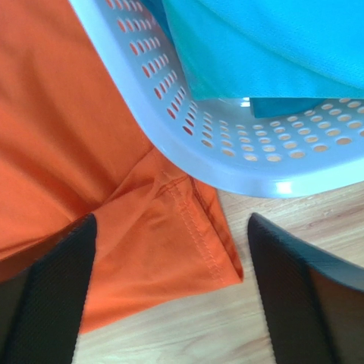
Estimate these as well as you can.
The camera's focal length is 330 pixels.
* **the white perforated plastic basket @ (251, 162) lateral offset from jaws:** right by 4 centimetres
